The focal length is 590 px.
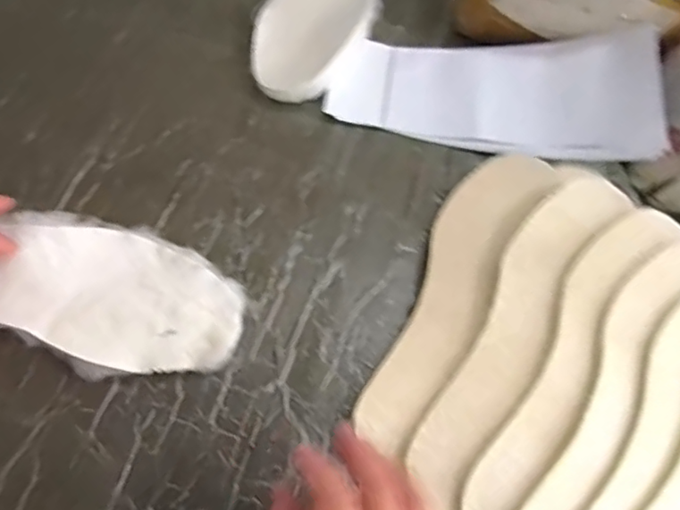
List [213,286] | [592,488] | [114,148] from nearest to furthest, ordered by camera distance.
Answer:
[592,488] < [213,286] < [114,148]

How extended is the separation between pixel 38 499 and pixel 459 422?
26.7 centimetres

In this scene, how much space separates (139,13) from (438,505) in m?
0.482

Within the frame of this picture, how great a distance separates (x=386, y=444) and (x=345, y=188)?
0.202m

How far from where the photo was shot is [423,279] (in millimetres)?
447

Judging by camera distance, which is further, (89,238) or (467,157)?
(467,157)

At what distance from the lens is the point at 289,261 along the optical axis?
446mm

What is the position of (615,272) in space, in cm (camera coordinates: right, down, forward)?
(18.9, 1.2, 43.3)

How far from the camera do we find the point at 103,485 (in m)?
0.357

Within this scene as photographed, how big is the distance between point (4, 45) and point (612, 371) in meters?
0.555

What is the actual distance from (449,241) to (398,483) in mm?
200

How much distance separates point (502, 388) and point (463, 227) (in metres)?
0.127

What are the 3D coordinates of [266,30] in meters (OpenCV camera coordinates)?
(-0.067, -0.203, 0.519)

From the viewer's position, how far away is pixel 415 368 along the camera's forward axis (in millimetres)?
406

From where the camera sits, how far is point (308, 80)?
1.620ft

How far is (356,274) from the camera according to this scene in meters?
0.448

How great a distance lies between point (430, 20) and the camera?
587mm

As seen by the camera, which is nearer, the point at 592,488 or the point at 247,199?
the point at 592,488

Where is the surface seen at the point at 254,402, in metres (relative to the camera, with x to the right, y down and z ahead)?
(-0.059, 0.100, 0.397)

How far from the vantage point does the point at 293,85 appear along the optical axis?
0.494 m

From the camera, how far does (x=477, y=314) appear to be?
42.5 cm

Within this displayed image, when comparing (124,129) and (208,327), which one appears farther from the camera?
(124,129)

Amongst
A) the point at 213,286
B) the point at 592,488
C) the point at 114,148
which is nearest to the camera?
the point at 592,488
